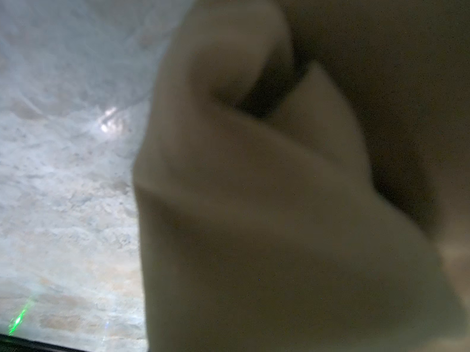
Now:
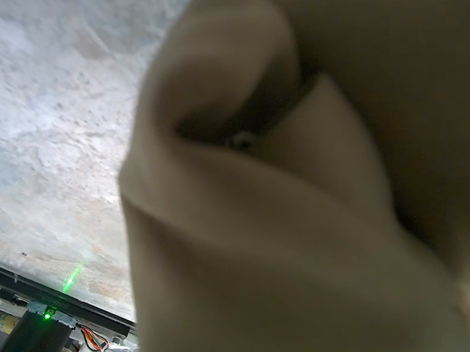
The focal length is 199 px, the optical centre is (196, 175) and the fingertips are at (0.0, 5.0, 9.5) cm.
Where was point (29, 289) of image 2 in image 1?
out of view
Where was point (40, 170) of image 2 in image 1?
out of view
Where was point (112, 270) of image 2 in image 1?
[64, 300]
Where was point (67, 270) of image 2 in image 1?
[13, 308]
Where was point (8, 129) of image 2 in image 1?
out of view
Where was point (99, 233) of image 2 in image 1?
[47, 265]
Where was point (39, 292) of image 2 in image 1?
out of view
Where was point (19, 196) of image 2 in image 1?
out of view
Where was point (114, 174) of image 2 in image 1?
[56, 209]
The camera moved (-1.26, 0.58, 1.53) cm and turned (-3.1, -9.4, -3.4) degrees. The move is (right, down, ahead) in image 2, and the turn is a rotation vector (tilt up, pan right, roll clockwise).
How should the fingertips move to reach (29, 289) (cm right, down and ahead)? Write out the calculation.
Same point in image 1: out of view, so can't triangulate
Depth: about 24.5 cm
Right of the camera: about -20.7 cm
Down from the camera: about 13.1 cm
From the fingertips = (right, down, depth) - fingertips = (-20.7, 13.1, 24.5) - (0.0, 5.0, 9.5) = (-20.7, 8.1, 15.0) cm
If I closed now, would that point be between the fingertips? no
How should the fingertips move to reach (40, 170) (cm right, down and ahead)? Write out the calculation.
Same point in image 1: out of view, so can't triangulate
Depth: about 8.8 cm
Right of the camera = (x - centre x) * depth / focal length = (40 - 196) * 8.8 / 199 = -6.9 cm
Down from the camera = (y - centre y) * depth / focal length = (170 - 175) * 8.8 / 199 = -0.2 cm
From the fingertips = (right, down, depth) - fingertips = (-6.9, -0.2, 8.8) - (0.0, 5.0, 9.5) = (-6.9, -5.2, -0.7) cm
If I closed now, would that point be between the fingertips? no
